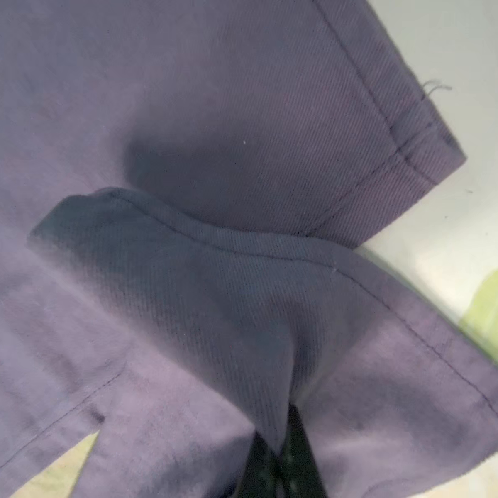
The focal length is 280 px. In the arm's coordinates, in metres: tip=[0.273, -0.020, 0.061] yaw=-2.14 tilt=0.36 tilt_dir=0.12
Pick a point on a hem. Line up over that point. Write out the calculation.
Hem: pixel (453, 358)
Spot straight below the gripper: (295, 344)
Offset right in the picture ≈ 0.071 m
Offset up in the picture ≈ 0.002 m
Picture right, in the arm's axes = (cos(yaw), sin(yaw)) = (cos(-2.14), sin(-2.14)) = (-0.539, -0.842)
Picture up, in the arm's axes = (-sin(yaw), cos(yaw)) = (0.842, -0.539)
Move = offset right · picture right + offset up · picture up = 0.071 · (-0.539, -0.842) + 0.002 · (0.842, -0.539) = (-0.037, -0.061) m
Goal = tip + move = (0.273, -0.020) + (-0.037, -0.061) = (0.236, -0.081) m
Distance to move = √((-0.037)² + (-0.061)²) = 0.071 m
Lined up before the move (within 0.02 m)? 0.071 ≥ 0.02, so no
